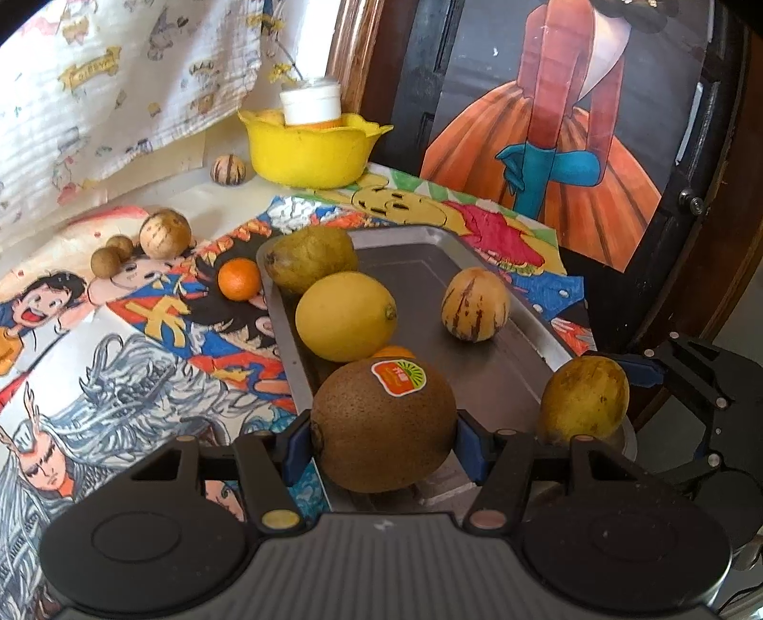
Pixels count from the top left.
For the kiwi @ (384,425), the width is 5.8 cm.
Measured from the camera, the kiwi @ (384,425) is 12.1 cm away.
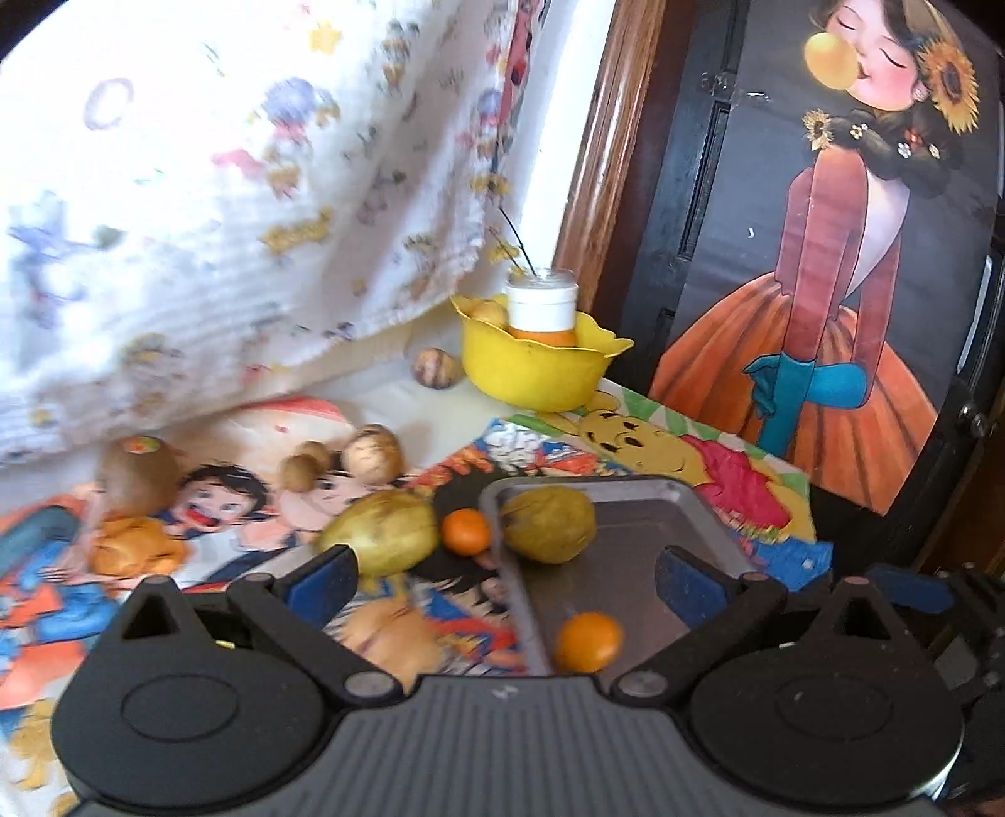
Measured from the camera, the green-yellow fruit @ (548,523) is 29.7 cm away.
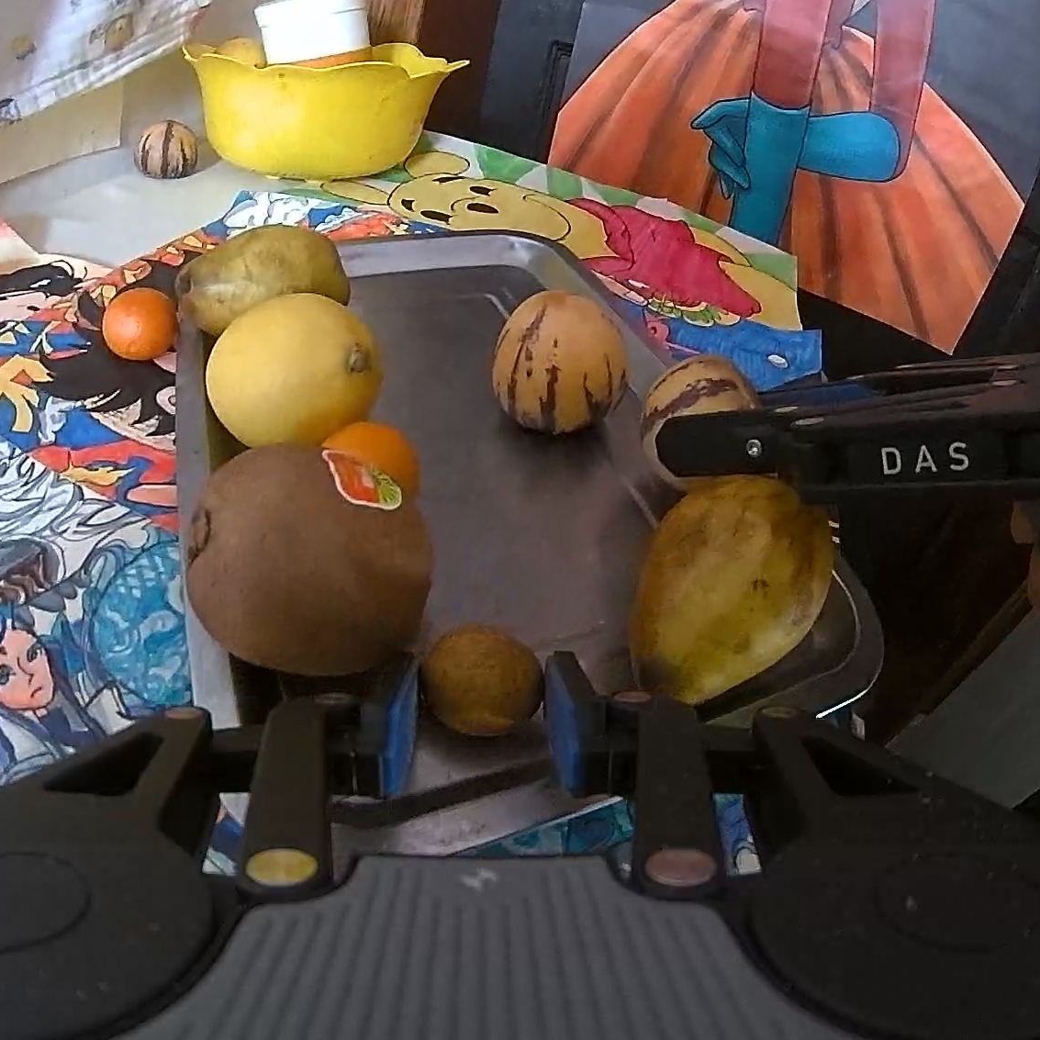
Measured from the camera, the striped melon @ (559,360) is 23.2 cm away.
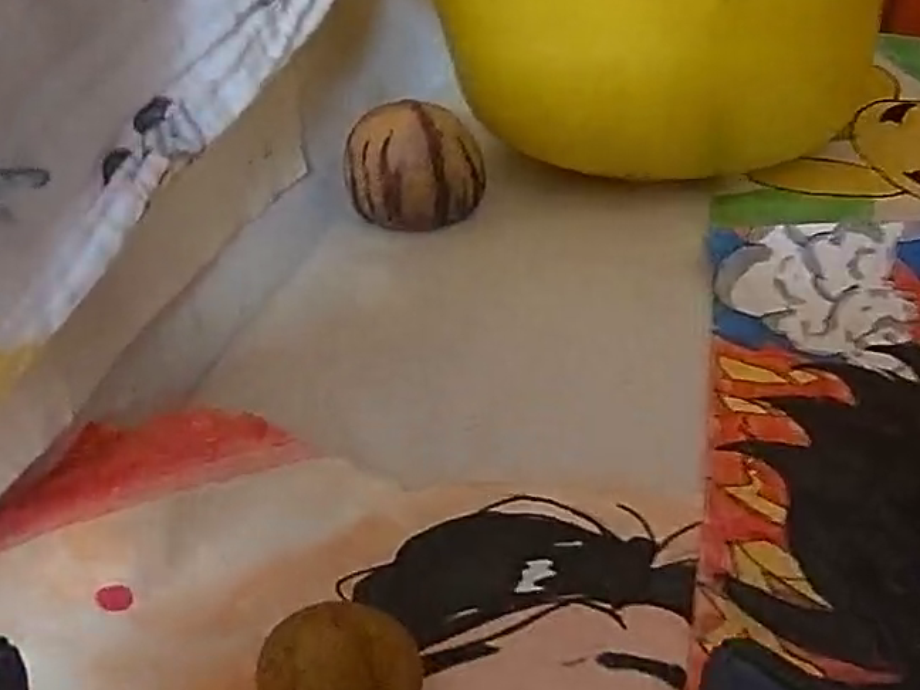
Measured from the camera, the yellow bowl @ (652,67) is 33.3 cm away.
